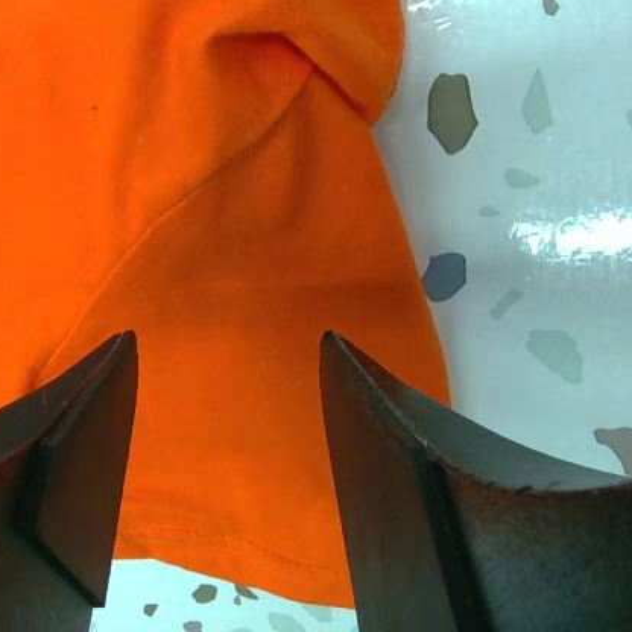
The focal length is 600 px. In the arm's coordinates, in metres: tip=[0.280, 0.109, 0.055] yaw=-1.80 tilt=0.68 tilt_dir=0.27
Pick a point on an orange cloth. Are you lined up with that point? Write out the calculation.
Orange cloth: at (60, 126)
Going straight down, the gripper lands at: (265, 309)
Error right in the image: about -0.059 m
Error up in the image: about 0.052 m
Image right, in the arm's axes = (cos(yaw), sin(yaw)) = (cos(-1.80), sin(-1.80)) = (-0.227, -0.974)
Image up, in the arm's axes = (-sin(yaw), cos(yaw)) = (0.974, -0.227)
Move = error right * image right + error up * image up = -0.059 * (-0.227, -0.974) + 0.052 * (0.974, -0.227) = (0.064, 0.046) m
New position = tip + move = (0.280, 0.109) + (0.064, 0.046) = (0.344, 0.155) m
Distance to move = sqrt(0.064^2 + 0.046^2) = 0.079 m
Lined up (within 0.02 m)? 0.079 >= 0.02, so no
